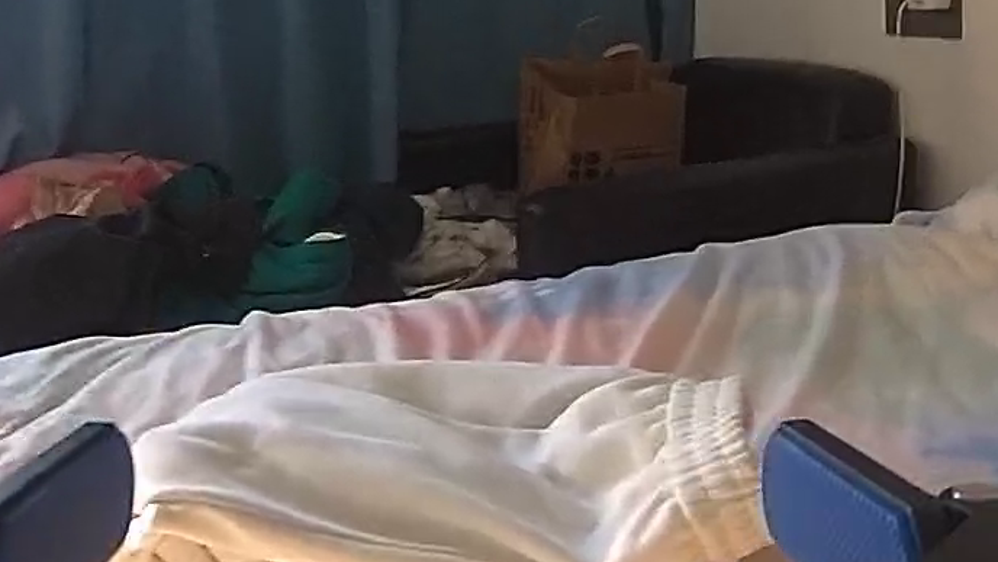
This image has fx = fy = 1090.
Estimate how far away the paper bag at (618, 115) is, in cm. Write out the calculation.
Actual span: about 30.4 cm
Edges: (519, 127), (684, 108)
Span in the image = sqrt((684 - 519)^2 + (127 - 108)^2) = 166 px
Distance = focal length * actual span / span in the image = 1090 * 30.4 / 166 = 199.6 cm
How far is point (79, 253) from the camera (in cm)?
131.1
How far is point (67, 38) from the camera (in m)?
1.733
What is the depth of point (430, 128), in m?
2.041
